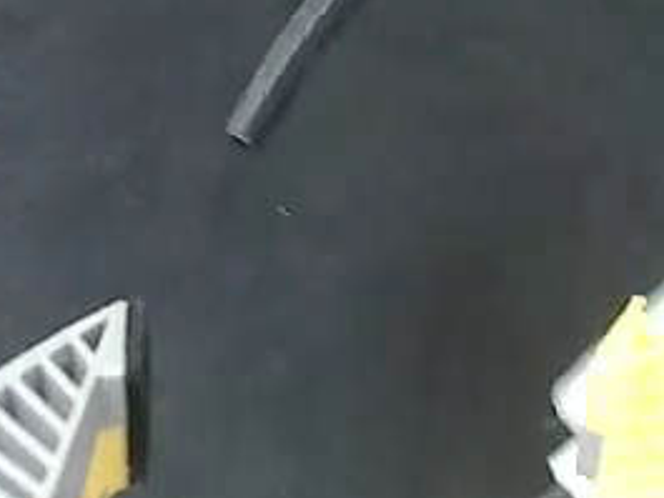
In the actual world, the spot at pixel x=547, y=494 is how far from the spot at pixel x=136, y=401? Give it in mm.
102 millimeters
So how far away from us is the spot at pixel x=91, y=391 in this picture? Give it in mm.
110 millimeters
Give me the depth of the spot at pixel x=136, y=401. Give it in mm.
119 millimeters
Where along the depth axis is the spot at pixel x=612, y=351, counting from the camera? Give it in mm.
125 millimeters
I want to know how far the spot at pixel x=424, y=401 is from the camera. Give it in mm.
201 millimeters
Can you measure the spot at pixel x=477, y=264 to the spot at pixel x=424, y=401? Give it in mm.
26 millimeters
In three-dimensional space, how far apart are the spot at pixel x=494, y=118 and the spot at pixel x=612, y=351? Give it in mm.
88 millimeters
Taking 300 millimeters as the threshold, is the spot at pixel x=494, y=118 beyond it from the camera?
no
